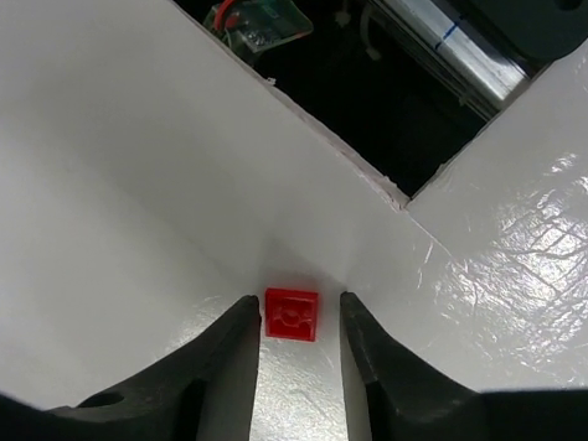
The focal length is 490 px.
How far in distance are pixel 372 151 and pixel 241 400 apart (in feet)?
0.235

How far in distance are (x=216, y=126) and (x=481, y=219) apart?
0.076 metres

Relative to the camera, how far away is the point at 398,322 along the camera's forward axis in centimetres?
14.6

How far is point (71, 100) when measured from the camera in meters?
0.139

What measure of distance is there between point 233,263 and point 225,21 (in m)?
0.067

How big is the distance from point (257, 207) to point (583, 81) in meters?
0.089

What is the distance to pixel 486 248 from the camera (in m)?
0.134

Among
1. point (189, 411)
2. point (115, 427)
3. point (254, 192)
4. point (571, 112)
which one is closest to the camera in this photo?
point (115, 427)

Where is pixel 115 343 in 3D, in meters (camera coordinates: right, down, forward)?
(-0.060, 0.042, 0.166)

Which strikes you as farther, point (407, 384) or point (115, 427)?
point (407, 384)

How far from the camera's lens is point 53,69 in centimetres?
13.7

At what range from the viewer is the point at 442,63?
0.123 meters

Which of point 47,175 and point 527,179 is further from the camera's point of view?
point 47,175

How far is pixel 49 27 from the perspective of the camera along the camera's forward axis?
0.133 metres

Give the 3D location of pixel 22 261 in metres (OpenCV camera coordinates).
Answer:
(-0.087, 0.013, 0.160)

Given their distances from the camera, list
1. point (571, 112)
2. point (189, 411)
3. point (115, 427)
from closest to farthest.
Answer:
point (115, 427) < point (189, 411) < point (571, 112)

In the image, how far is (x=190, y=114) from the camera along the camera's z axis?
0.443ft

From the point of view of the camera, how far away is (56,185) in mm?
149

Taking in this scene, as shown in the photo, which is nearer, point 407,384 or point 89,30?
point 407,384

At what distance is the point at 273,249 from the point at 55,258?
0.233ft

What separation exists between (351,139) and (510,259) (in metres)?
0.055

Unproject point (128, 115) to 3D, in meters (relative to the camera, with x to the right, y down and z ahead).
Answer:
(-0.045, -0.029, 0.138)

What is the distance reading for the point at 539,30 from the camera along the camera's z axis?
10.7cm
